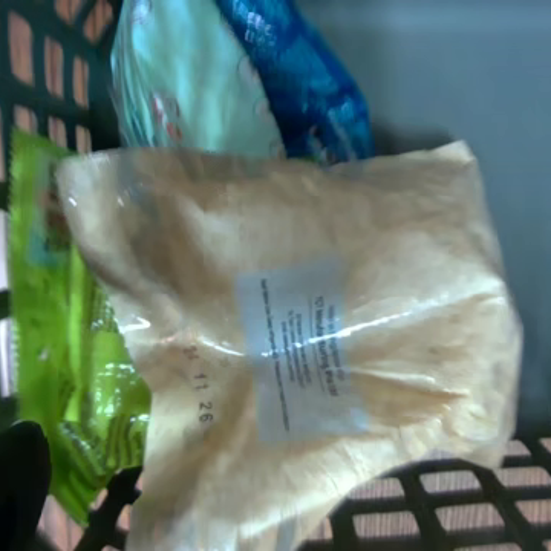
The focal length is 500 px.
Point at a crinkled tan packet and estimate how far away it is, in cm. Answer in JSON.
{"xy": [299, 276], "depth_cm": 16.4}
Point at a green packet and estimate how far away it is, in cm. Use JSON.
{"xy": [84, 397], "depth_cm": 18.9}
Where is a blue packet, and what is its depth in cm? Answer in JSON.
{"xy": [320, 112], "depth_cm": 21.8}
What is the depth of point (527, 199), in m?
0.262
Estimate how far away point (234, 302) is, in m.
0.163
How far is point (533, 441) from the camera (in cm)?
26.6
